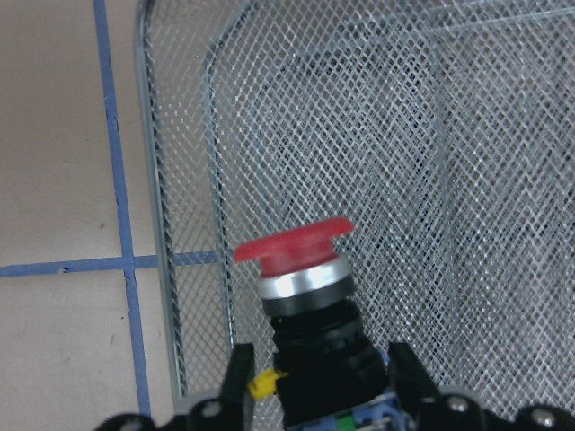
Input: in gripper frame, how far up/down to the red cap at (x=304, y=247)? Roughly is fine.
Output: Shift 4cm up.
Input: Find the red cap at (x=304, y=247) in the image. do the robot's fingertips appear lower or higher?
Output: The robot's fingertips are lower in the image.
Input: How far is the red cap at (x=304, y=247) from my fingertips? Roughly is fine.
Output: It's 5cm.
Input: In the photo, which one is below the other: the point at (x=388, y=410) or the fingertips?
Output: In the photo, the point at (x=388, y=410) is below the fingertips.
